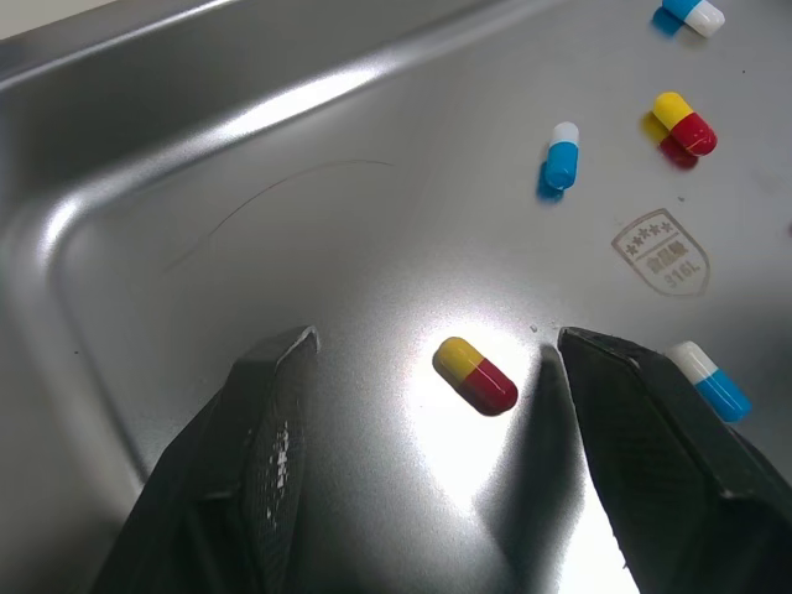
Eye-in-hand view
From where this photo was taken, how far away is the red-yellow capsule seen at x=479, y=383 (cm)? 10.0 centimeters.
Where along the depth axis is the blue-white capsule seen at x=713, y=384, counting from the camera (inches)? 4.0 inches.
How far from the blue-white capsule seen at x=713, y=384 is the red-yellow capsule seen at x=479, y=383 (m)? 0.049 meters.
